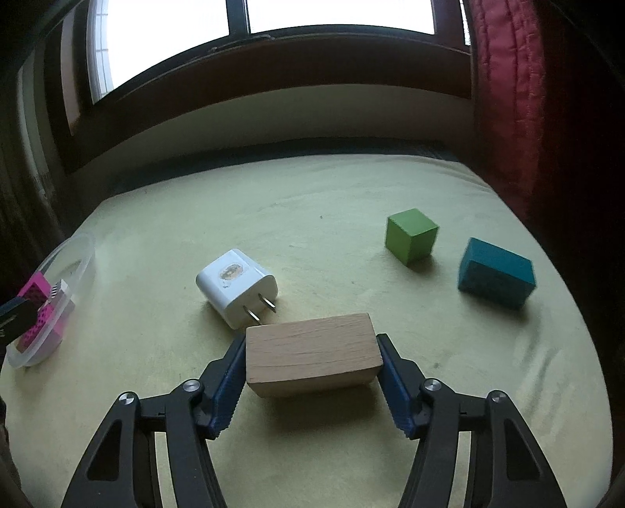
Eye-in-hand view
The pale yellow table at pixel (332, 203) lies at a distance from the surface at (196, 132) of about 38.6 cm.
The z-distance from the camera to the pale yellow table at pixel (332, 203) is 24.0 cm.
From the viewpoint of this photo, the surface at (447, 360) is 11.9 cm away.
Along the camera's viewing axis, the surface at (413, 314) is 14.5 cm out.
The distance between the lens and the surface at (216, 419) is 6.4 cm.
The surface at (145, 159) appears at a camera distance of 42.5 cm.
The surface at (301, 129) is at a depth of 41.2 cm.
